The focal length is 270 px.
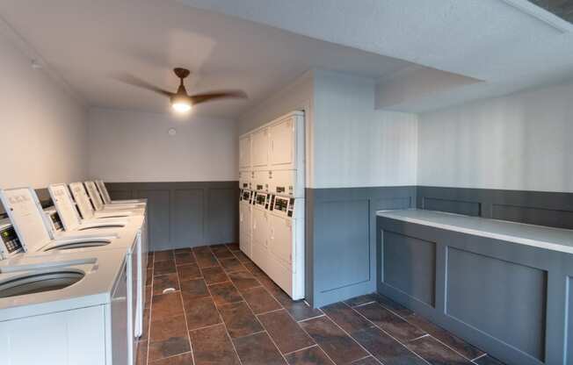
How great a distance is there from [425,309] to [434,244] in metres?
0.62

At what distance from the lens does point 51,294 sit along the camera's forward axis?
95cm

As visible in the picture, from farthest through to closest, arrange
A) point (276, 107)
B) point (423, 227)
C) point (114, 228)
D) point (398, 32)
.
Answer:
point (276, 107) > point (423, 227) > point (114, 228) > point (398, 32)

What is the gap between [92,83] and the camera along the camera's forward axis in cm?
316

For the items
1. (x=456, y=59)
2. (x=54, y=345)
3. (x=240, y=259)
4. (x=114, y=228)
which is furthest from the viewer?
(x=240, y=259)

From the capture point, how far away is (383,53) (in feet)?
5.74

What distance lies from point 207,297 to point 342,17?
284cm

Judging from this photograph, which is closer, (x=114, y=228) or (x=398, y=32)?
(x=398, y=32)

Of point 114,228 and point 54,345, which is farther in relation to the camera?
point 114,228

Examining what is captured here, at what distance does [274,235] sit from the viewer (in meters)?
3.29

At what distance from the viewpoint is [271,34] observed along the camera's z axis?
6.72 ft

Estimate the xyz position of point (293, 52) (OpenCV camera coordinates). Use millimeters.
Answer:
(64, -1111, 2338)

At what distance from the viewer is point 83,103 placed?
3.92m

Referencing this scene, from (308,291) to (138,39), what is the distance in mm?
2714

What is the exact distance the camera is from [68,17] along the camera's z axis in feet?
6.02

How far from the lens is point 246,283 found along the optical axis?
3.32 meters

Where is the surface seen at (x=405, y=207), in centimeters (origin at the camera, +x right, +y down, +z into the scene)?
(144, 30, 332)

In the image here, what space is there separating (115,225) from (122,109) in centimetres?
290

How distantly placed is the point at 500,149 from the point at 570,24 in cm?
138

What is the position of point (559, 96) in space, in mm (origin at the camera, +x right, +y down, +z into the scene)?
(2191, -688, 2205)

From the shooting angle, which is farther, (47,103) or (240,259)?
(240,259)

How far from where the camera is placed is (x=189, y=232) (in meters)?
4.91

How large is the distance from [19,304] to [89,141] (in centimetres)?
417
